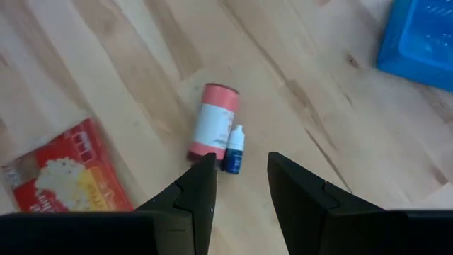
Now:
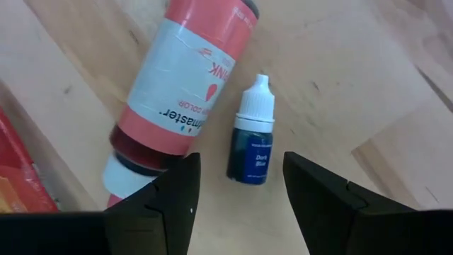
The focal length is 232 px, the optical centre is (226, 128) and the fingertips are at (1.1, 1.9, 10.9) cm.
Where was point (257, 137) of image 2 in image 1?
[236, 151]
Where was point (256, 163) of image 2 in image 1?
[235, 163]
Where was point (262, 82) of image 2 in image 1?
[239, 128]
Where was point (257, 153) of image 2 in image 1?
[236, 159]
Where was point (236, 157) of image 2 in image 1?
[226, 160]
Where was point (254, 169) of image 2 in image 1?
[234, 166]
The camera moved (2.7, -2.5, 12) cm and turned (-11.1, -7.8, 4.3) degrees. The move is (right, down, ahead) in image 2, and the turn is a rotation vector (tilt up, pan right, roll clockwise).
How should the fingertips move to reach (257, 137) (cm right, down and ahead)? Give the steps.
Match in image 1: (236, 151)
Lens distortion: small, but the parallax is too slight for a reliable depth
Depth ≈ 9.6 cm
Right of the camera = (x - centre x) · depth / focal length = (257 - 226) · 9.6 / 232 = 1.3 cm
Down from the camera = (y - centre y) · depth / focal length = (137 - 128) · 9.6 / 232 = 0.4 cm
Offset = (right, down, depth) - fingertips = (1.3, 0.4, 9.6) - (1.1, 1.9, 10.9) = (0.2, -1.5, -1.3) cm
Between the fingers? no
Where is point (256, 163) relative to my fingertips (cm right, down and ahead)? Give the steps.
Match in image 1: (235, 163)
Lens distortion: small
Without the rotation = (235, 163) rotated by (11.1, 7.8, -4.3) degrees = (268, 116)
Disparity in y = 116 - 163 = -47 px
Pixels from centre = 116 - 128 = -12 px
Depth = (focal length · move down - pixels from centre · move ahead) / disparity = (232 · (-2.5) - (-12) · 12) / (-47) = (-580 - (-144)) / (-47) = -436 / (-47) = 9.3 cm
Right of the camera = (x - centre x) · depth / focal length = (256 - 226) · 9.3 / 232 = 1.2 cm
Down from the camera = (y - centre y) · depth / focal length = (163 - 128) · 9.3 / 232 = 1.4 cm
Offset = (right, down, depth) - fingertips = (1.2, 1.4, 9.3) - (1.1, 1.9, 10.9) = (0.1, -0.5, -1.6) cm
Between the fingers? yes
